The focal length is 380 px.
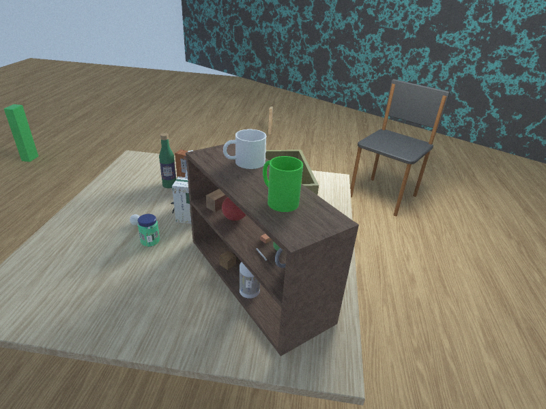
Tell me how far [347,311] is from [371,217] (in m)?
1.786

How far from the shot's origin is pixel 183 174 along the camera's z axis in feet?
5.126

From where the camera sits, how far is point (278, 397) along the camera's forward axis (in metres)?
1.602

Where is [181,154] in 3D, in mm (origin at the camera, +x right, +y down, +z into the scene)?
(-368, -201, 1516)

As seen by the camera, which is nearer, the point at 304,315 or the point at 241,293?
the point at 304,315

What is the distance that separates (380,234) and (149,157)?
1606 millimetres

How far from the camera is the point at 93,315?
1029mm

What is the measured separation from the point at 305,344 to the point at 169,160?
92.4 centimetres

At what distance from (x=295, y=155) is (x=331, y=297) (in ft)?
2.551

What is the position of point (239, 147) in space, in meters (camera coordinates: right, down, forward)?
(-0.093, -0.157, 1.040)

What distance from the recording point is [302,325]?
3.084 feet

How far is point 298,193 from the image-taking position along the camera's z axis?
884 mm

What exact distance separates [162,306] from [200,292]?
0.113m

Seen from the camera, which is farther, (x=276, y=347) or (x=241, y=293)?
(x=241, y=293)

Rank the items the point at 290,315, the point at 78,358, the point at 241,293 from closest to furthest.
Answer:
the point at 290,315, the point at 78,358, the point at 241,293

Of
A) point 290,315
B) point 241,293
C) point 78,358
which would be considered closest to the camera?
point 290,315

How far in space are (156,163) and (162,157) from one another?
28.1cm

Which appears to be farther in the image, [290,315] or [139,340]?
[139,340]

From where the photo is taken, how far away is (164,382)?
5.360 feet

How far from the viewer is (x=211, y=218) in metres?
1.132

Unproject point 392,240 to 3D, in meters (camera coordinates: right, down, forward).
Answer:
(0.804, 0.247, 2.556)

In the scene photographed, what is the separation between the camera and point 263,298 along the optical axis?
1.091 m

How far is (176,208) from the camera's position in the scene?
1.369 m
